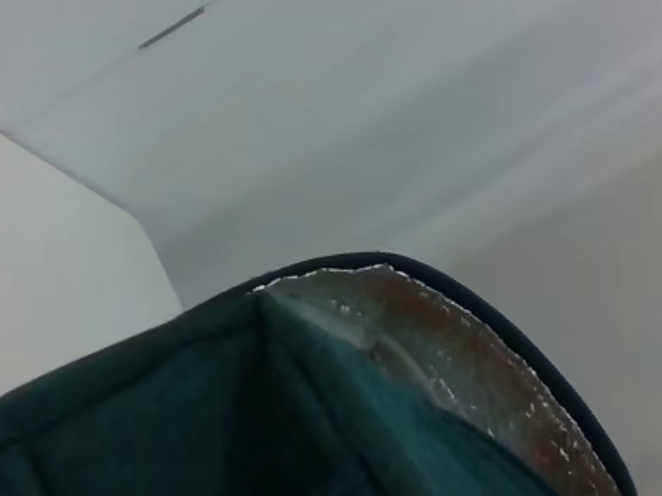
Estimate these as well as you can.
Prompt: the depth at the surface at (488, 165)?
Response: Somewhere near 1175 mm.

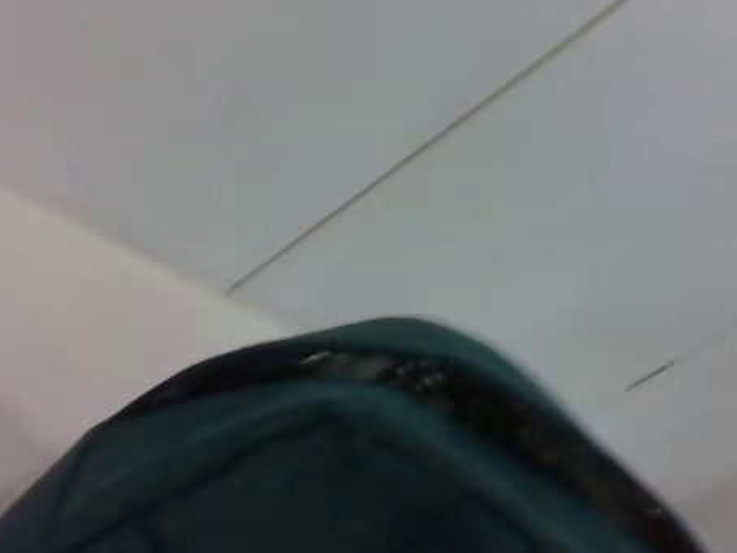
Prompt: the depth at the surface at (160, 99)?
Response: Somewhere near 443 mm.

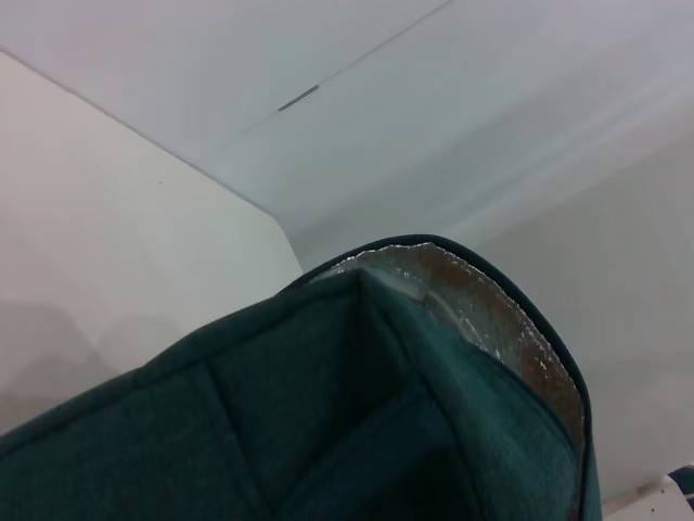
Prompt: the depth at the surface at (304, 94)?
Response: Somewhere near 610 mm.

